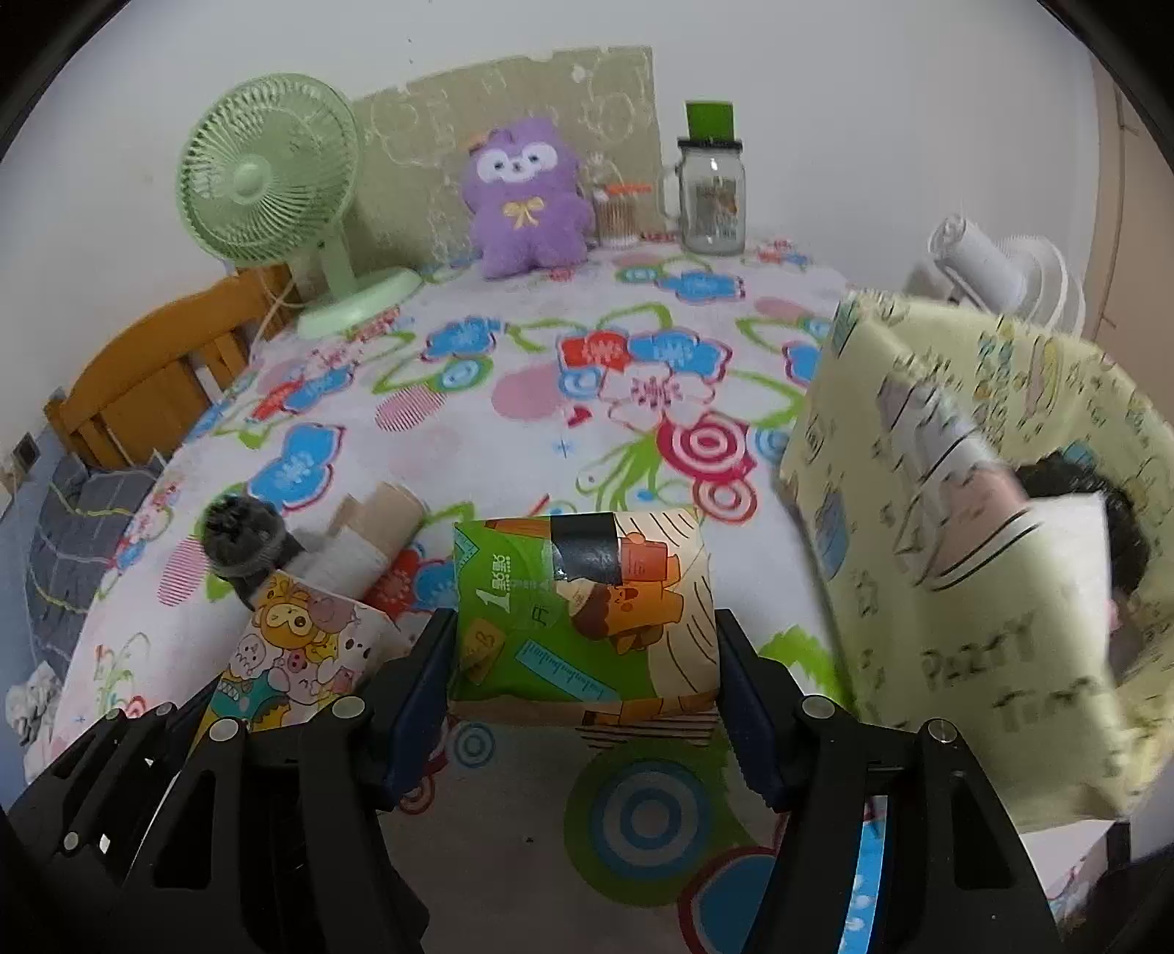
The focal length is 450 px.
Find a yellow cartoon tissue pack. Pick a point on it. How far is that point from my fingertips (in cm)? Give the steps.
Where the fingertips would meet: at (587, 628), depth ≈ 12.9 cm
Yellow cartoon tissue pack: at (585, 617), depth ≈ 10.8 cm
Forward = object depth − fingertip depth = 10.8 − 12.9 = -2.1 cm
Right of the fingertips ≈ -0.1 cm
Down from the fingertips ≈ -0.9 cm
Total distance = √(forward² + right² + down²) = √((-2.1)² + (-0.1)² + (-0.9)²) = 2.3 cm
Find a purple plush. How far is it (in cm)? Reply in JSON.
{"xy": [532, 216], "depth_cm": 40.8}
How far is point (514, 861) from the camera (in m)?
0.106
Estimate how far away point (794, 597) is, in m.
0.158
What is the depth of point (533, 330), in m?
0.338
